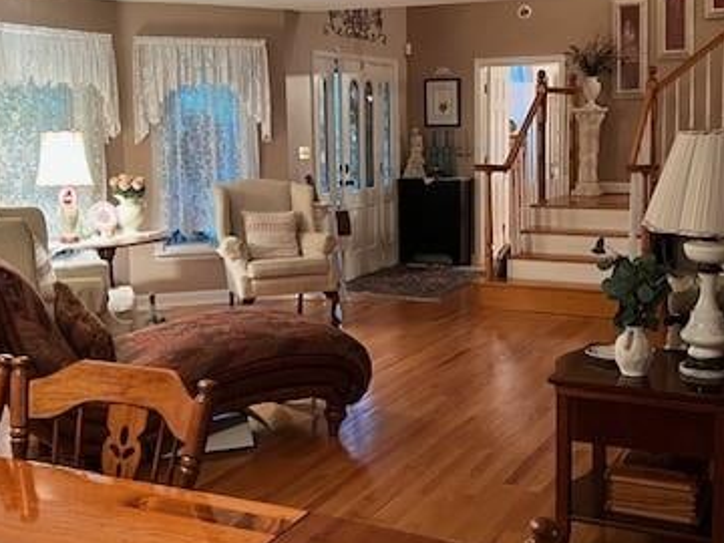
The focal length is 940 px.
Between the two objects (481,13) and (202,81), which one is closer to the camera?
(202,81)

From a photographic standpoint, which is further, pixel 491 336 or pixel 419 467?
pixel 491 336

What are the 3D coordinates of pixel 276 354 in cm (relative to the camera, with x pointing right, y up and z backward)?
(-38, -37, -419)

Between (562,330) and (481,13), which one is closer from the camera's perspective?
(562,330)

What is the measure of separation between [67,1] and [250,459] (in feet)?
13.4

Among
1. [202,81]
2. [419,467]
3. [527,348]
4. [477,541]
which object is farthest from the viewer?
[202,81]

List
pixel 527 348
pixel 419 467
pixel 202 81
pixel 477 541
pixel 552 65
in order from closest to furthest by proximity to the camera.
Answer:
pixel 477 541 < pixel 419 467 < pixel 527 348 < pixel 202 81 < pixel 552 65

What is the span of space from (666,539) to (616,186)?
6030 millimetres

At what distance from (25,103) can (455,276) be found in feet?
13.3

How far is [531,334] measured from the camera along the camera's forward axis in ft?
20.9

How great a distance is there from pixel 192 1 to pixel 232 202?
5.06ft

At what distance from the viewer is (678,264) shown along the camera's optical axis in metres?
6.60

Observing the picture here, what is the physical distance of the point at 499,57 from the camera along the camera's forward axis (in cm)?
922

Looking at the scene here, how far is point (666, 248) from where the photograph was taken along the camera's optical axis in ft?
22.2

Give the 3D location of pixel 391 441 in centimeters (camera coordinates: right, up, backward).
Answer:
(14, -77, -433)

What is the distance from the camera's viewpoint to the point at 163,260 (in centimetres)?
741

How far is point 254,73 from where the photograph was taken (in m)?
7.55

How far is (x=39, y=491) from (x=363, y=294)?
6259 millimetres

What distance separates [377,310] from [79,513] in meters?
5.71

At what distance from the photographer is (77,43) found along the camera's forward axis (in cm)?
675

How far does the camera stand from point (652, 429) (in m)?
2.91

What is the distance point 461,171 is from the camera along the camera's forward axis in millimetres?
9588

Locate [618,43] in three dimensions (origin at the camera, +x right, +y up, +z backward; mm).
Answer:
(2412, 2146, -8623)
